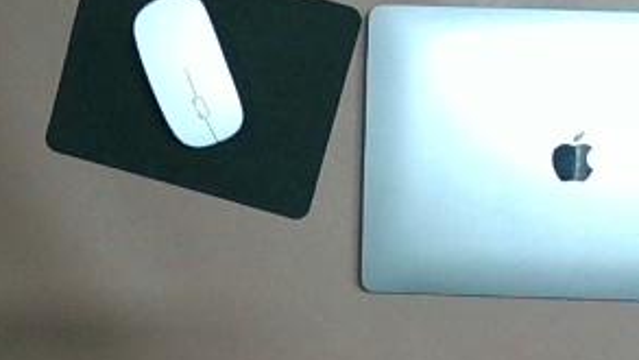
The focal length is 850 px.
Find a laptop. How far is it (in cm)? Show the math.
Pixel: (561, 156)
Endpoints: (569, 298), (577, 12)
Size in the image = sqrt((577 - 569)^2 + (298 - 12)^2) = 286 px
Real size: about 21.0 cm
Depth = focal length * real size / size in the image = 850 * 21.0 / 286 = 62.4 cm
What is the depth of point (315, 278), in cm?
64.4
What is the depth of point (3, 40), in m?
0.634
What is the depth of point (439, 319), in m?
0.643
